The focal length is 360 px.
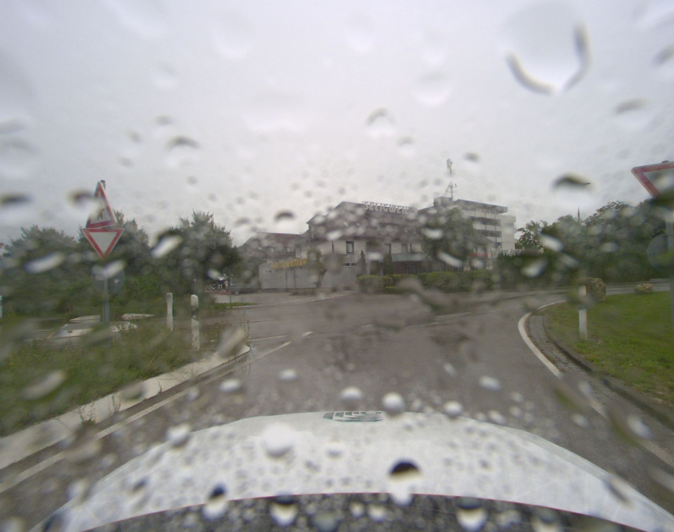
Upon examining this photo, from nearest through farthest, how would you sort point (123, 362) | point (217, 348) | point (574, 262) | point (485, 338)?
point (123, 362)
point (217, 348)
point (485, 338)
point (574, 262)

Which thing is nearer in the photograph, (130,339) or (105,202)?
(105,202)

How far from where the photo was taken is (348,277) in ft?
129

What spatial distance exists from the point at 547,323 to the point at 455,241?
24.0m

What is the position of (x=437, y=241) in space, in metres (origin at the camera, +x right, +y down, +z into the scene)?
(9.06, -2.19, 31.90)

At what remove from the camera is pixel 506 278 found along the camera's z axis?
92.6 feet

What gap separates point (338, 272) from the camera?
126ft

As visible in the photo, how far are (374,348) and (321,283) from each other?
2592 centimetres

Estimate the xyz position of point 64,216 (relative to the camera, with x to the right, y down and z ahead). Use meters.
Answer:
(-4.23, -0.75, 5.72)

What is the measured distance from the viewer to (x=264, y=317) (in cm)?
1423

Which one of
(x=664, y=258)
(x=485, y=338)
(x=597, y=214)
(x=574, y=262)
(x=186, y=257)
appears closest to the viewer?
(x=597, y=214)

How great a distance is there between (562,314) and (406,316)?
4.70 metres

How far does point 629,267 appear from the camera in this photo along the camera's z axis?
103 ft

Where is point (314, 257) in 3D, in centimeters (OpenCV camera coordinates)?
(-200, -74, 3326)

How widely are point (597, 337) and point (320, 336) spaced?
242 inches

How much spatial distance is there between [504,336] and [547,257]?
25.6 metres

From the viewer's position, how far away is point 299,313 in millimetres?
15176

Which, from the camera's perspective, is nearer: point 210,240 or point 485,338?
point 485,338

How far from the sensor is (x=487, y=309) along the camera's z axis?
13121 mm

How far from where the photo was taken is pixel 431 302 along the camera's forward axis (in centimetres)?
1703

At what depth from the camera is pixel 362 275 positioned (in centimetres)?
3631

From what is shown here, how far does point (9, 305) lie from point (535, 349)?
2677 cm

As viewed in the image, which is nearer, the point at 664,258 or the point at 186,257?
the point at 664,258
